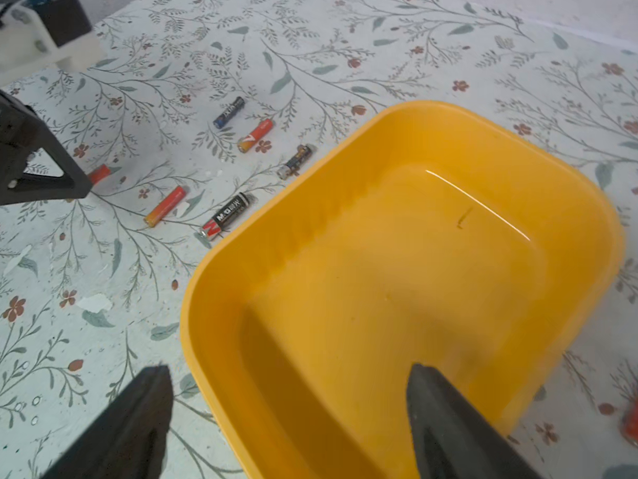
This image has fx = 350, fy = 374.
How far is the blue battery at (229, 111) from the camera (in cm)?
39.6
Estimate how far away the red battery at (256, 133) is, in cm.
36.6
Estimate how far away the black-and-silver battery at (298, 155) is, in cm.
34.2
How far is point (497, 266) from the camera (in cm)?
25.9
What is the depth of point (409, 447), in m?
0.210
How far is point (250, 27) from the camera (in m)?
0.493
